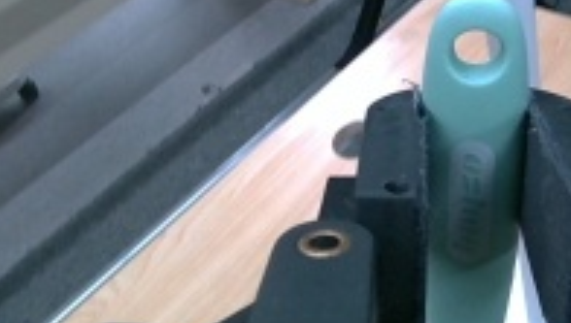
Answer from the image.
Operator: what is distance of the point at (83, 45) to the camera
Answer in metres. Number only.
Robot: 2.08
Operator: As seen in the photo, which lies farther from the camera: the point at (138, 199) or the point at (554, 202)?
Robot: point at (138, 199)
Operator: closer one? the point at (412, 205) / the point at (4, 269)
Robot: point at (412, 205)
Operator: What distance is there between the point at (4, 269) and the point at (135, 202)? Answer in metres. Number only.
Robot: 0.30
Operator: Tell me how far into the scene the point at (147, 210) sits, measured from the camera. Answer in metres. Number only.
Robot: 1.52
